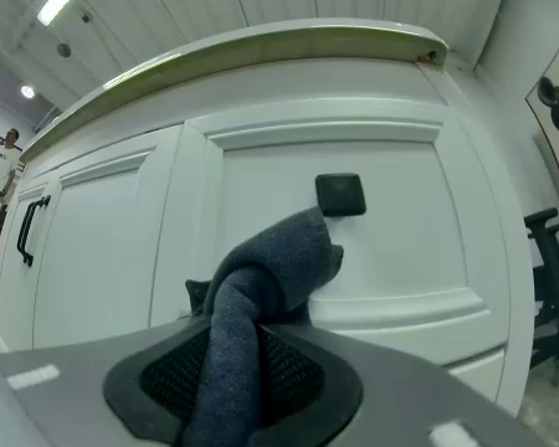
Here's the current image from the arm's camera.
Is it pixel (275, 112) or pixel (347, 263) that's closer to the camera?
pixel (347, 263)
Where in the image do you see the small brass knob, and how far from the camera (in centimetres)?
can't see any small brass knob
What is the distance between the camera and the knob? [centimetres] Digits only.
11.5
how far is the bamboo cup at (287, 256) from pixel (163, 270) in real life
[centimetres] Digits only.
no bamboo cup in this image
